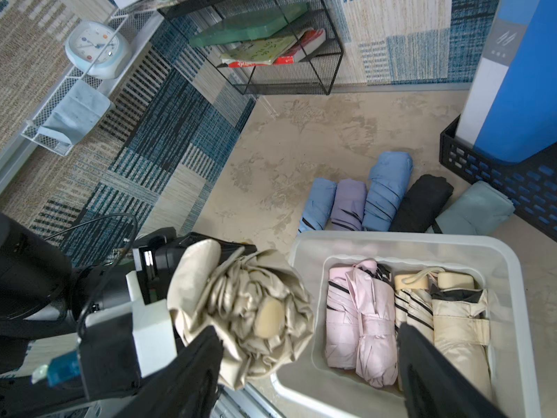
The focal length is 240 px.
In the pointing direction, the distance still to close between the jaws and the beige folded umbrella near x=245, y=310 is 1.6 in.
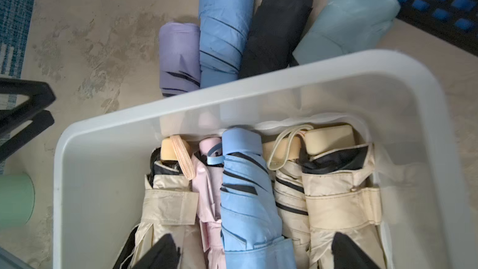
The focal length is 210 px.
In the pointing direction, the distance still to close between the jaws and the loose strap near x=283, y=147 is 5.5 in.
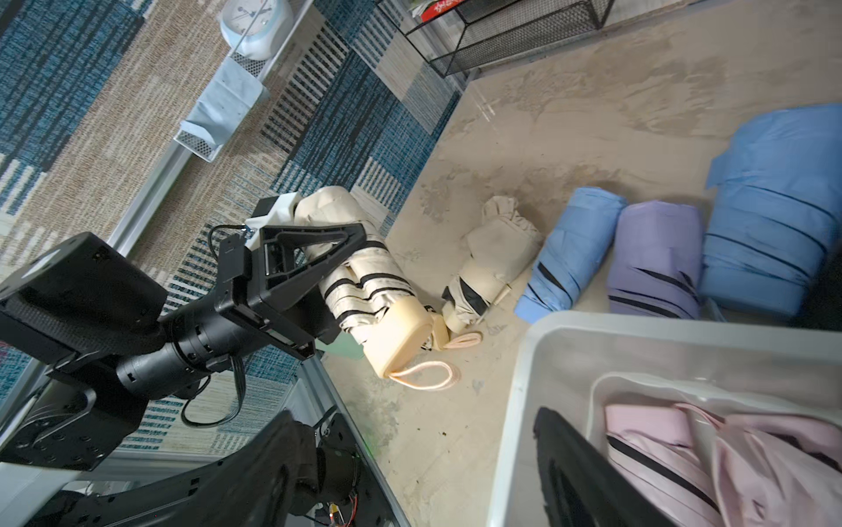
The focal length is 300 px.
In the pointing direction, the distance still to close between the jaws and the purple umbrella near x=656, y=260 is 6.9 in.
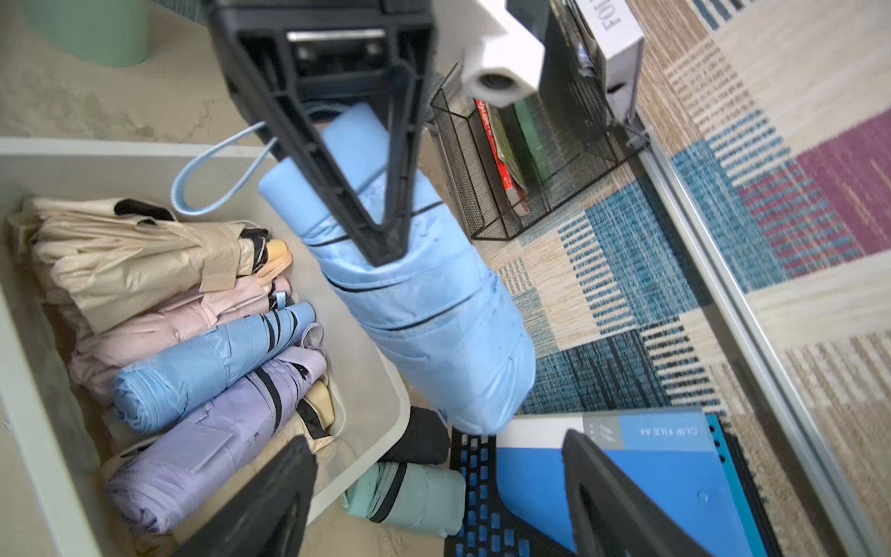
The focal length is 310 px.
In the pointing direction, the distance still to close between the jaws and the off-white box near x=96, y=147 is 6.7 in.
